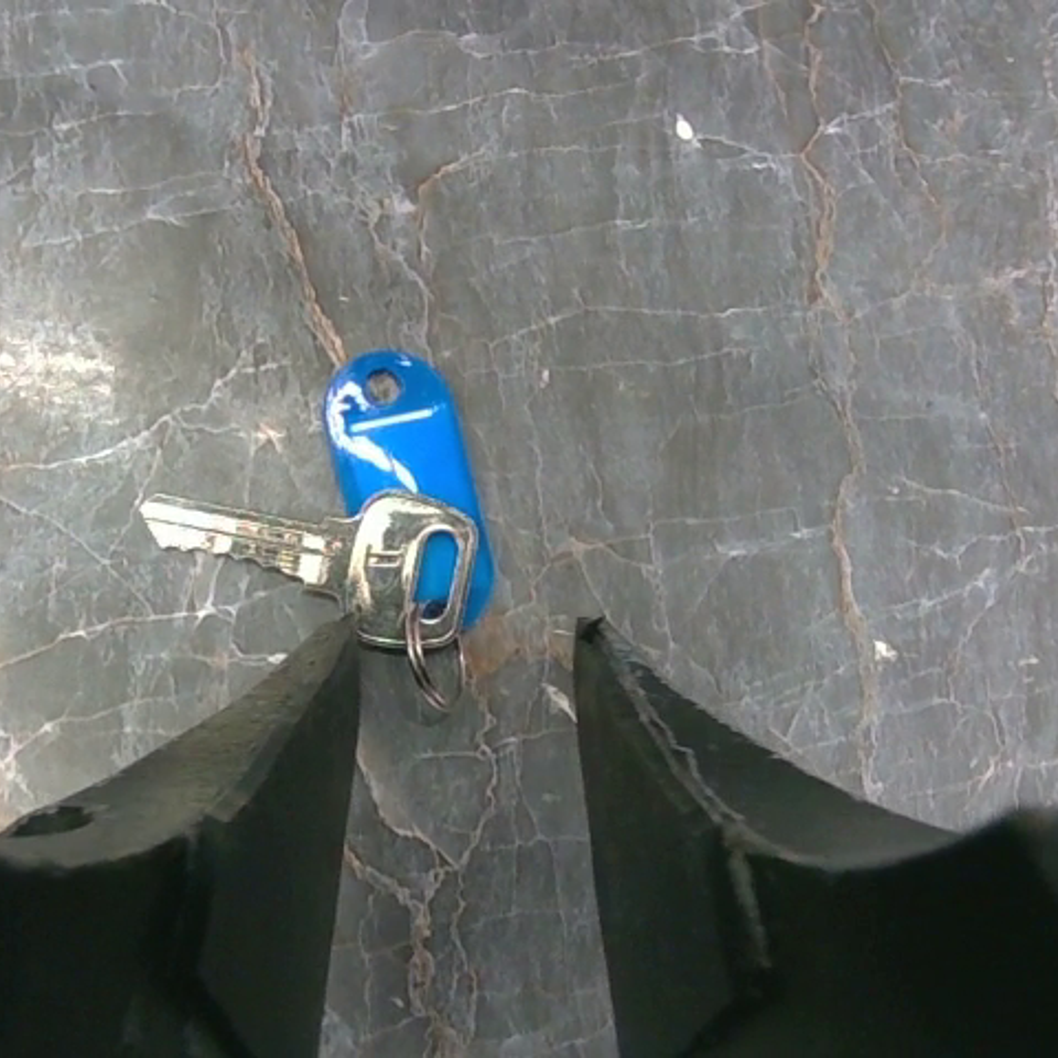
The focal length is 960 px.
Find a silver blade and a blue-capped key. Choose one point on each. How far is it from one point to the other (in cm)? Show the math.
Silver blade: pixel (289, 545), depth ~ 15.4 cm
Blue-capped key: pixel (393, 419), depth ~ 15.7 cm
Offset in the image plane ~ 2.6 cm
Depth offset = 15.7 - 15.4 = 0.3 cm
Straight-line distance = sqrt(offset in the image plane**2 + depth offset**2) = sqrt(2.6**2 + 0.3**2) = 2.6 cm
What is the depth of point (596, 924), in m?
0.16
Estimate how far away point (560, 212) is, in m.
0.17
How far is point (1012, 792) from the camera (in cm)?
18.1
